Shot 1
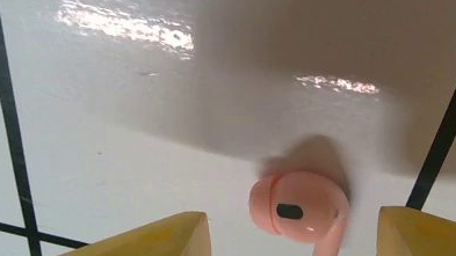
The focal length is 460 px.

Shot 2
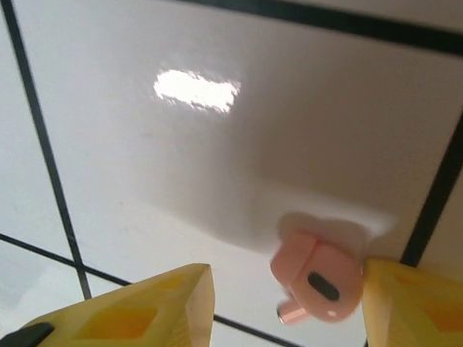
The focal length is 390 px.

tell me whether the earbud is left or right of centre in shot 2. right
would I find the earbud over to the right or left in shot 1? right
